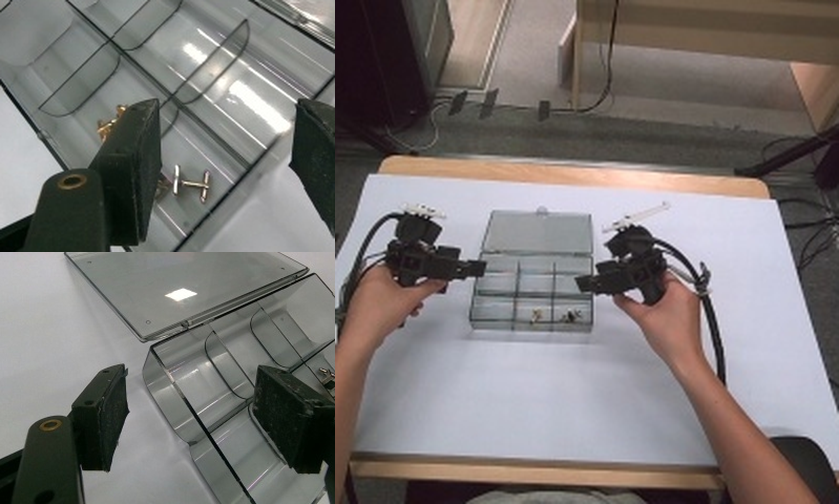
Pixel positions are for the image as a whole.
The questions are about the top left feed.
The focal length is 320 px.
In this picture, how far from the camera is pixel x=128, y=82? Answer in a sentence. -> Its depth is about 8.5 in.
What depth would a depth sensor at the camera report for the silver cufflink at x=192, y=184? Tell me briefly. -> Approximately 7.0 in.
Distance of pixel x=73, y=99 relative to the silver cufflink at x=192, y=184? Answer in a sentence. -> It's about 4.1 in.
